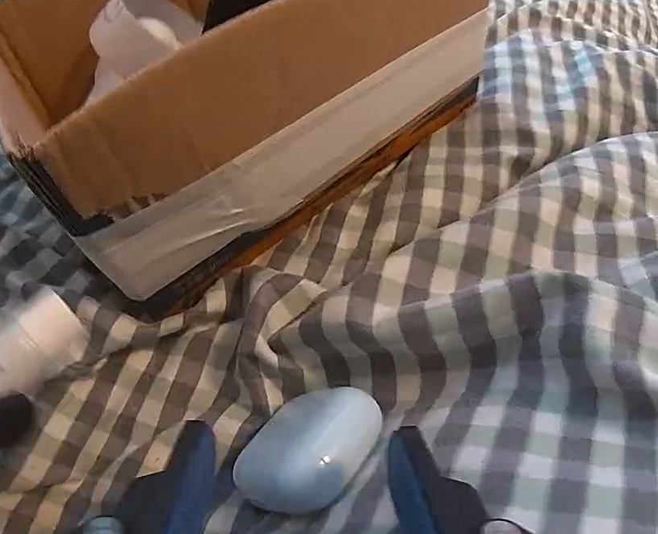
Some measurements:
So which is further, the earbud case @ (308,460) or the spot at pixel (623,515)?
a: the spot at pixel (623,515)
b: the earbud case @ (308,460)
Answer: b
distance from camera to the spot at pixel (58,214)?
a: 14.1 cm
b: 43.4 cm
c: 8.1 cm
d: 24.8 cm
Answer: a
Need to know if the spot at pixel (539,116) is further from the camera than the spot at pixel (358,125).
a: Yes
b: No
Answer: a
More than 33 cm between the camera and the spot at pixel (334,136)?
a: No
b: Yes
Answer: a
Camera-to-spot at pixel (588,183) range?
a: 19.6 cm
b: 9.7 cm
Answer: a
